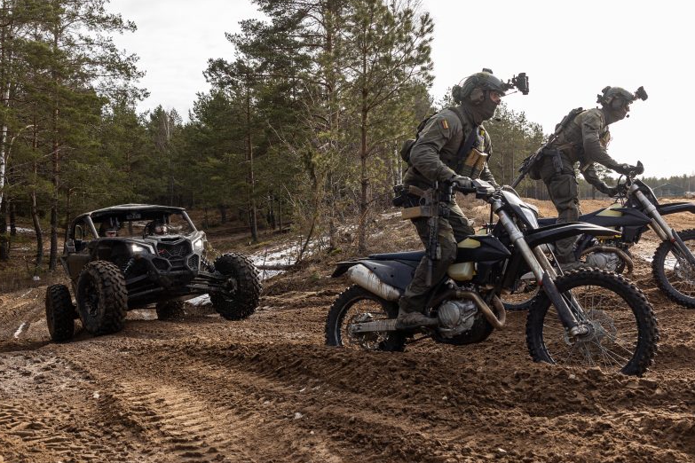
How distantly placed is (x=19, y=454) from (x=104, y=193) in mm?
27903

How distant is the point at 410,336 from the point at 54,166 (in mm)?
23500

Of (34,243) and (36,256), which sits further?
(34,243)

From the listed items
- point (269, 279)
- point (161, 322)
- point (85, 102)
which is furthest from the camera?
point (85, 102)

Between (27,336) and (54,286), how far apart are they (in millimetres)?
1915

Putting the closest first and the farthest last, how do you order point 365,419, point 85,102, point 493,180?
point 365,419, point 493,180, point 85,102

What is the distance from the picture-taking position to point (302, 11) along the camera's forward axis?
2190 centimetres

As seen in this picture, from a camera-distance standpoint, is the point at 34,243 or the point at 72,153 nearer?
the point at 72,153

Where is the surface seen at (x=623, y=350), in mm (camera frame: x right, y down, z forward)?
(1880, 812, 3706)

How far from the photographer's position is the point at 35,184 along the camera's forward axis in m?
20.3

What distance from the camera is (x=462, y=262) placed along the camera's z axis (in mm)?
4275

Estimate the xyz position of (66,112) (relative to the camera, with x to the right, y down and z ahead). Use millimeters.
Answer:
(-10282, -4367, 19812)

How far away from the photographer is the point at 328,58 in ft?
41.8

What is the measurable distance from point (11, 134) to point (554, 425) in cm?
2138

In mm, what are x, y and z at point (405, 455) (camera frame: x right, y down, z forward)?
(297, 1152, 2814)

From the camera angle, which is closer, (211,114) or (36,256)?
(36,256)

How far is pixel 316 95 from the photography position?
50.6 feet

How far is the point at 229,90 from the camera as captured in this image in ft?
97.4

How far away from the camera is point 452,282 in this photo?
430cm

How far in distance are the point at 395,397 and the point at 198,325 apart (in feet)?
16.4

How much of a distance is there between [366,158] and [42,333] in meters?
7.91

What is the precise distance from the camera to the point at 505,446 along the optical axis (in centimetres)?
280

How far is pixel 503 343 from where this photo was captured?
5.15 meters
